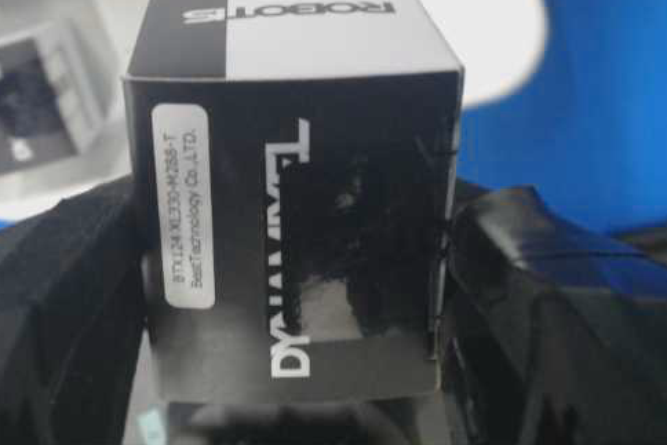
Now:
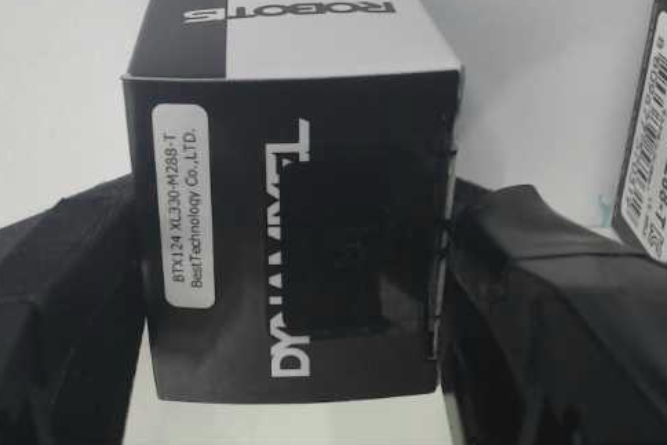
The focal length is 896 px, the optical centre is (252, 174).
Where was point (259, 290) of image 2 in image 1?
moved
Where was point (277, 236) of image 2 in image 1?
moved
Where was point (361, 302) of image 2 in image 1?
moved
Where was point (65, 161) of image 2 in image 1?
out of view
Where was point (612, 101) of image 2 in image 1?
out of view
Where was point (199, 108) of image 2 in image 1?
moved
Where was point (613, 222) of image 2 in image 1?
out of view
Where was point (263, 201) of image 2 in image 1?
moved
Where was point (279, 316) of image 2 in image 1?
moved
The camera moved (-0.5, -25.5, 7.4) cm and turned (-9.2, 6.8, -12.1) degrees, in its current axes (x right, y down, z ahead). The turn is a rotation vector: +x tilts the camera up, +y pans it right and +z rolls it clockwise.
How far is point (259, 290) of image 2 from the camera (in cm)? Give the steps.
Match in image 1: it moved, so can't triangulate
Depth ~ 13.6 cm
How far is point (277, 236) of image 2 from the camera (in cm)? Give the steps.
Match in image 1: it moved, so can't triangulate
Depth ~ 13.1 cm
